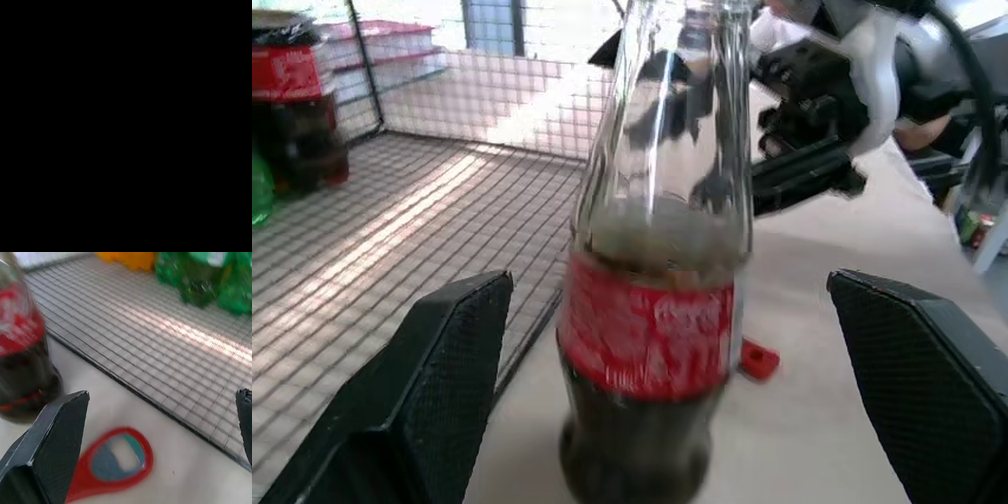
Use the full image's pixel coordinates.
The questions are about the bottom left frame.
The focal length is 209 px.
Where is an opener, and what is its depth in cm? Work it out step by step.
Location: (113, 460)
Edges: (100, 436), (112, 491)
Apparent size = sqrt((112 - 100)^2 + (491 - 436)^2) = 56 px
Actual size: about 4.1 cm
Depth = focal length * actual size / apparent size = 209 * 4.1 / 56 = 15.3 cm
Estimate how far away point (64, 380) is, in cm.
20.5
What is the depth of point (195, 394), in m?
0.213
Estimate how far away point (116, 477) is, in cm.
14.9
